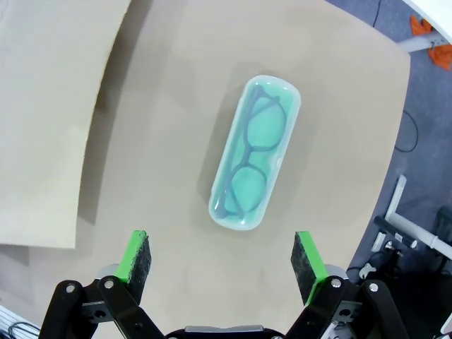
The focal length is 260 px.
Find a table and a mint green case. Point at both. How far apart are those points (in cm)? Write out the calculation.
Table: at (155, 211), depth: about 30.0 cm
Mint green case: at (256, 152), depth: about 26.6 cm
Gap in the image plane: about 13.3 cm
Depth gap = 30.0 - 26.6 = 3.4 cm
Distance = sqrt(gap in the image plane^2 + depth gap^2) = sqrt(13.3^2 + 3.4^2) = 13.7 cm
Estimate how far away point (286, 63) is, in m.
0.257
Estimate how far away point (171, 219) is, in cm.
29.9
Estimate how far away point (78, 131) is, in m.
0.231
